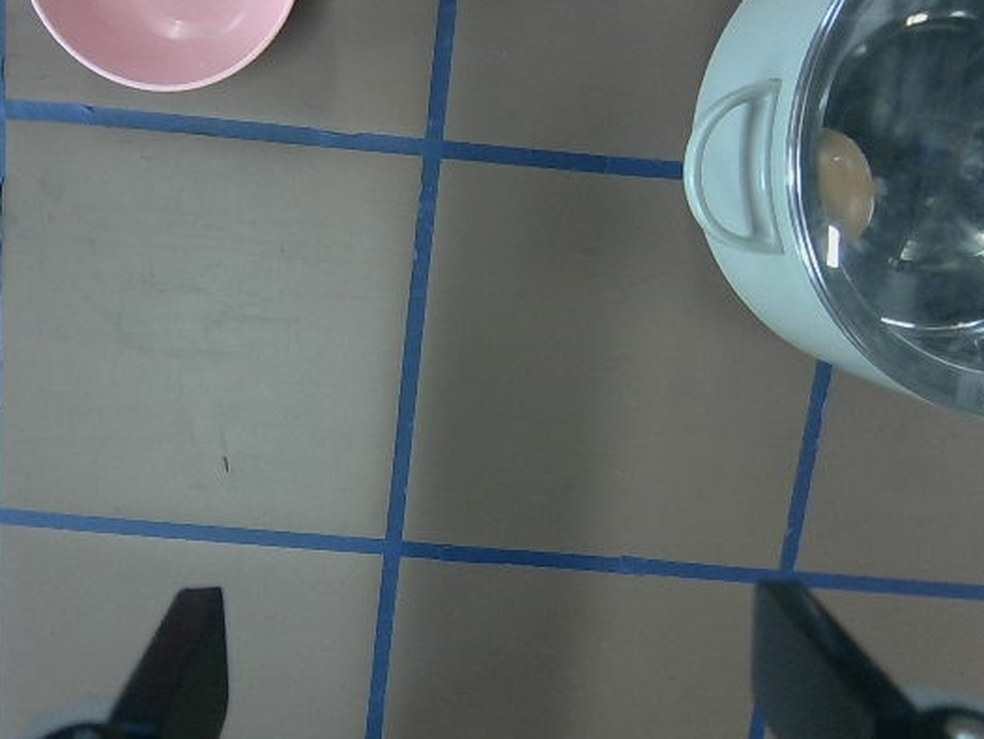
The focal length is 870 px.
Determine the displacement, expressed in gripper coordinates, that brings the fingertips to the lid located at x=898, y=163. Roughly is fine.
The gripper should go 9 in right, 4 in up and 12 in forward.
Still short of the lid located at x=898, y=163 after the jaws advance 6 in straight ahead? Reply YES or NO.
YES
